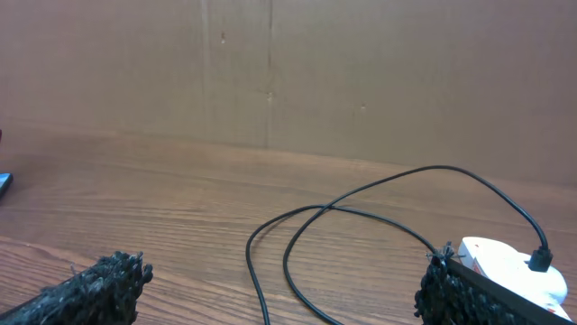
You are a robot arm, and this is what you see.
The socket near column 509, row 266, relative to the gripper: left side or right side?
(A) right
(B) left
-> A
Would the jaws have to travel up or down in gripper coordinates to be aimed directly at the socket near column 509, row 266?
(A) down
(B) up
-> A
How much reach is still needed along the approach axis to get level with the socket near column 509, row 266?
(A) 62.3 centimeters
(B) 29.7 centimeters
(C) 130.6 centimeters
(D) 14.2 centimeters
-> D
